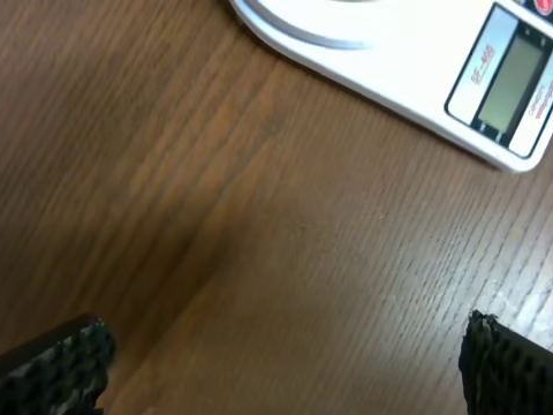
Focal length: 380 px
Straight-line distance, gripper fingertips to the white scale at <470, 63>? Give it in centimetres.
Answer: Around 18.0 centimetres, I'd say.
